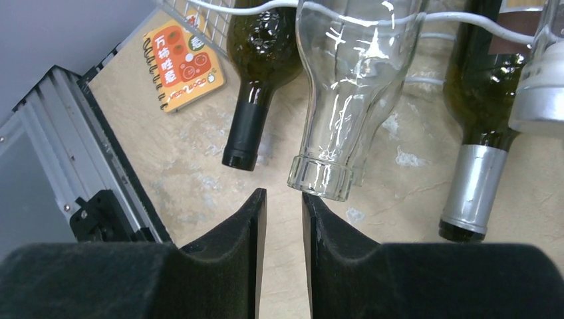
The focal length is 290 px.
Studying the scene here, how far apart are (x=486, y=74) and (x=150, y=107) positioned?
336 mm

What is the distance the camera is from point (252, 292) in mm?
91

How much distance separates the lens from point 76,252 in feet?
0.111

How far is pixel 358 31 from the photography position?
15.0 centimetres

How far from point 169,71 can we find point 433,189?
0.303m

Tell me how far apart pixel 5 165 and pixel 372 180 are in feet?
1.664

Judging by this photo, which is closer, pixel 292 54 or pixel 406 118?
pixel 292 54

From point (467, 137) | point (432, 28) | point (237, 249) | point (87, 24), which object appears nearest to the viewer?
point (237, 249)

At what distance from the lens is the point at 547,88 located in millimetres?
106

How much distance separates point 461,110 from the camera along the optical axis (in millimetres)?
201

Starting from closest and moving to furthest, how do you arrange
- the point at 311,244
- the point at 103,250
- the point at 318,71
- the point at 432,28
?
the point at 103,250 → the point at 311,244 → the point at 318,71 → the point at 432,28

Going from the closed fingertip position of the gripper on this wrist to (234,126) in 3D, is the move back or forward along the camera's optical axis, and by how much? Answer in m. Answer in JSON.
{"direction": "forward", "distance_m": 0.099}

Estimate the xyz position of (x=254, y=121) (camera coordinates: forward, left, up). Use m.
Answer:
(0.248, 0.028, 0.037)

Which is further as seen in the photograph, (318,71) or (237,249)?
(318,71)

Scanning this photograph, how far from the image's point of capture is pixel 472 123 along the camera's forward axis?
19.7 cm

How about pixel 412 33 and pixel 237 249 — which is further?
pixel 412 33

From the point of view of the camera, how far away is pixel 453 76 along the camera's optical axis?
204mm

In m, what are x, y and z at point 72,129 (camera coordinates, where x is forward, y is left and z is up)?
(0.380, 0.286, 0.046)

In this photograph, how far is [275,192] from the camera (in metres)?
0.291

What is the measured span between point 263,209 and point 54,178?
0.388m

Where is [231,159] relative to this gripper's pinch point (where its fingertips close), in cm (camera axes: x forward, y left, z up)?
(10.0, 4.7, 1.9)

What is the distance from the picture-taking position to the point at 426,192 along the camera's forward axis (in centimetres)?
25.0

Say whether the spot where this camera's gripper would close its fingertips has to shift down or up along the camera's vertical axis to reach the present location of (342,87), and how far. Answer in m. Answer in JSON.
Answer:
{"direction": "up", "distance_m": 0.055}

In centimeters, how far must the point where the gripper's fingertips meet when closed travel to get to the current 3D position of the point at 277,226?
14.6

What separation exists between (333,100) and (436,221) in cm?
16.2

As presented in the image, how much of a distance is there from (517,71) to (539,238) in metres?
0.137

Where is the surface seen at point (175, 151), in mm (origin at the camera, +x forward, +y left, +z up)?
(331, 128, 14)
